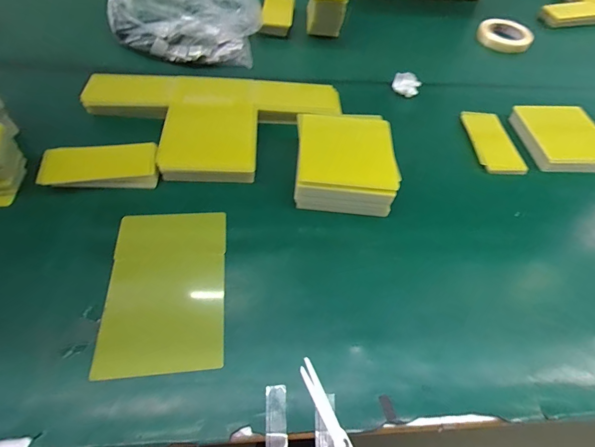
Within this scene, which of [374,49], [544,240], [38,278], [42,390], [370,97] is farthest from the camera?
[374,49]

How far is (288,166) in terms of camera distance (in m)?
0.57

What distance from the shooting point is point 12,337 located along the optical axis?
37.2cm

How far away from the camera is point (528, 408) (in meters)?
0.38

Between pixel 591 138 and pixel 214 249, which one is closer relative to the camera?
pixel 214 249

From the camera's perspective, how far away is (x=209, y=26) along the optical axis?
709 millimetres

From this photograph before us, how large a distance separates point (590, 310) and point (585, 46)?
82.0cm

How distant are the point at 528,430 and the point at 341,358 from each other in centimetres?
93.6

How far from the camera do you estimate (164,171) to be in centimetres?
50.8

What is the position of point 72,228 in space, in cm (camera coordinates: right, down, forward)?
(-28.0, 0.7, 43.8)

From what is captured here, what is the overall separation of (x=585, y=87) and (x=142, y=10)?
3.336 ft

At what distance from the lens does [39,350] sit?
36.4cm

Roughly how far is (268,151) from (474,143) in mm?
362

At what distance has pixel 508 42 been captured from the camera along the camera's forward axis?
0.84m

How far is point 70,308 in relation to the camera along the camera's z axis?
1.285 ft

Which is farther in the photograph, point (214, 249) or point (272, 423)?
point (214, 249)

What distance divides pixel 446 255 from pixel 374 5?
781 mm

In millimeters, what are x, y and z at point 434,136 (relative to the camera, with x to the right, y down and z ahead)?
(255, -161, 655)

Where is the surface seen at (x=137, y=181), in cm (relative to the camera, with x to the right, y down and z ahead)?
(-22.6, -5.9, 49.8)

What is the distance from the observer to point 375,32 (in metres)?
0.89

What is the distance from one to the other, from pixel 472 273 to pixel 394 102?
393 mm

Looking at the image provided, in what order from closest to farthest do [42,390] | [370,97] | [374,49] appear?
[42,390] < [370,97] < [374,49]

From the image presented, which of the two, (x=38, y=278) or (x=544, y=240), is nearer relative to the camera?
(x=38, y=278)
